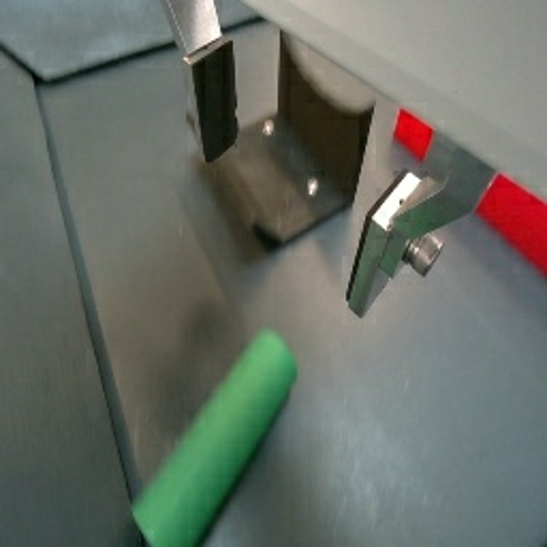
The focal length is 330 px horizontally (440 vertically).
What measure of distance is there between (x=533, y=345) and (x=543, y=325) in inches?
0.72

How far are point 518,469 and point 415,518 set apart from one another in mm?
69

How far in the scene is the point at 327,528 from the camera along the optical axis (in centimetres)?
18.0

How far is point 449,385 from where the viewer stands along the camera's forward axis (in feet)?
0.720

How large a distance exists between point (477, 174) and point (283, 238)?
0.190 metres

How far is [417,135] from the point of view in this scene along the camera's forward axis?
321 millimetres

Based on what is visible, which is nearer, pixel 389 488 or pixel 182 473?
pixel 182 473

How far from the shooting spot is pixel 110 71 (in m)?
0.399

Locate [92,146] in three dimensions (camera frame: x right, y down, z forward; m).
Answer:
(-0.175, -0.096, 0.332)

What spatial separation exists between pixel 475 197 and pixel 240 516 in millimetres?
166

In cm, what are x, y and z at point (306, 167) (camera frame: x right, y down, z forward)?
(3.6, -7.3, 30.8)

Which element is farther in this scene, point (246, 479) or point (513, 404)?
point (513, 404)

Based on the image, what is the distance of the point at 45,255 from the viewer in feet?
0.778

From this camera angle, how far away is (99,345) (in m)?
0.231

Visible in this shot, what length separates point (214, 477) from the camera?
0.166 metres

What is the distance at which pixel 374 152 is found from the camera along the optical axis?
0.333m

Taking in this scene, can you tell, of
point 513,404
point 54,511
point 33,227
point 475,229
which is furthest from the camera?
point 475,229

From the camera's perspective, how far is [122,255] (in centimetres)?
26.8

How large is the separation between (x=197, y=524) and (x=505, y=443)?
0.185 meters

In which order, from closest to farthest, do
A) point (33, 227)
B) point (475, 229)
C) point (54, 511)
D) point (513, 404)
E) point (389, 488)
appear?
point (54, 511), point (389, 488), point (513, 404), point (33, 227), point (475, 229)

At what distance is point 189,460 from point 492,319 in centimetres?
22.4

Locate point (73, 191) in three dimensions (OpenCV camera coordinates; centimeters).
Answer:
(-17.6, -5.6, 30.1)

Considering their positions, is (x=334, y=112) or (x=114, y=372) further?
(x=334, y=112)
